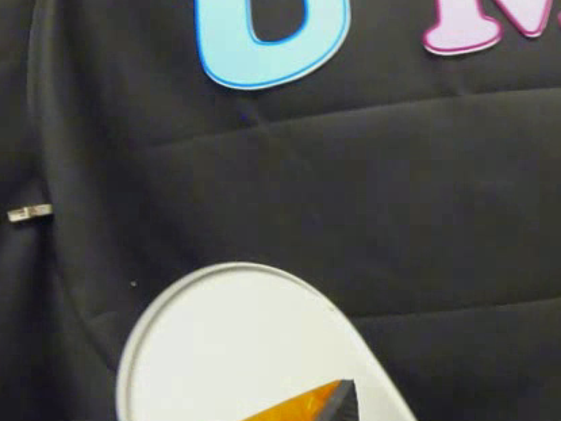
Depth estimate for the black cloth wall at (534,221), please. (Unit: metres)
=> 0.575 metres
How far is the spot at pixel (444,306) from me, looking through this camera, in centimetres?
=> 68.2 centimetres
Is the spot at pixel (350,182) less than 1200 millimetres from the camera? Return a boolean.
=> True
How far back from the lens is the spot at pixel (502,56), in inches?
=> 20.9 inches
